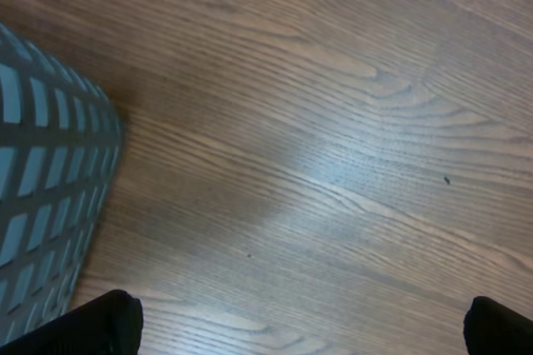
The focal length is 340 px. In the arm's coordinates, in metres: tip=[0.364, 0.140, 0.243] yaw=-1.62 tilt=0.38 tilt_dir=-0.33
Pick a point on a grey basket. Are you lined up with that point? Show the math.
Grey basket: pixel (42, 133)
Spot straight below the gripper: (272, 200)
Gap right in the picture ≈ -0.115 m
Gap up in the picture ≈ 0.052 m
Picture right, in the arm's axes = (cos(yaw), sin(yaw)) = (cos(-1.62), sin(-1.62)) = (-0.049, -0.999)
Picture up, in the arm's axes = (-sin(yaw), cos(yaw)) = (0.999, -0.049)
Move = gap right · picture right + gap up · picture up = -0.115 · (-0.049, -0.999) + 0.052 · (0.999, -0.049) = (0.058, 0.112) m
New position = tip + move = (0.364, 0.140) + (0.058, 0.112) = (0.422, 0.252) m
Distance to move = √(0.058² + 0.112²) = 0.126 m
Lined up (within 0.02 m)? 0.126 ≥ 0.02, so no
